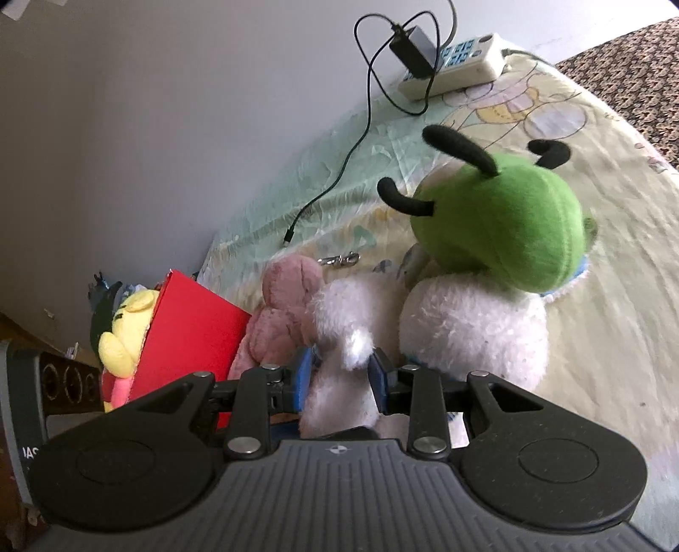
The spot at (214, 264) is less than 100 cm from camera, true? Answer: yes
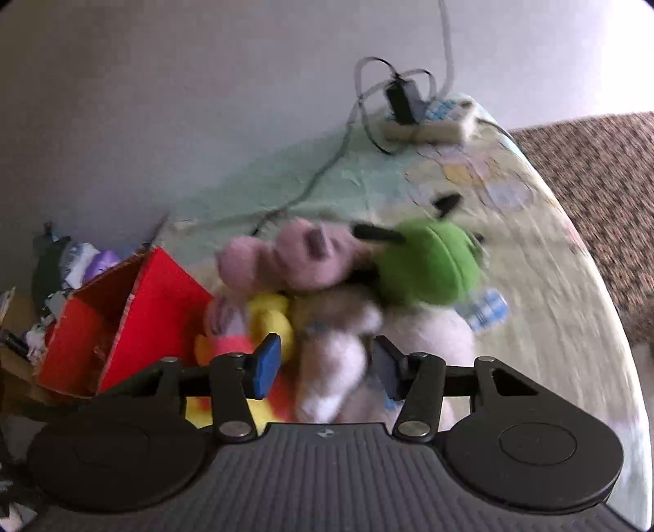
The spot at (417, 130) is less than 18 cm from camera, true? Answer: no
